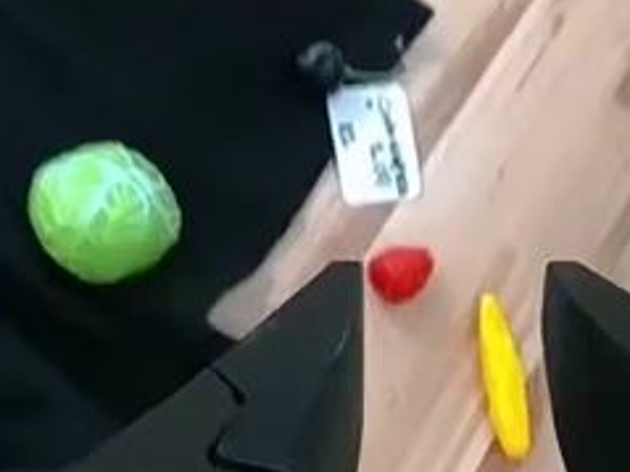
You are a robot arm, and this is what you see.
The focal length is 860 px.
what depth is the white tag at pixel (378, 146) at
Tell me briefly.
That's 368 mm.
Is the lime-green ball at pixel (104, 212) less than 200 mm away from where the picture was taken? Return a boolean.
False
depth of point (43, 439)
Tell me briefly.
309 mm.
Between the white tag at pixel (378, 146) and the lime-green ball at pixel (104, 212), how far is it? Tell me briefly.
About 123 mm.
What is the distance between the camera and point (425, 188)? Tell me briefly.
It's about 372 mm away.
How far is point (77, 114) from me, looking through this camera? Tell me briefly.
340 mm, roughly.
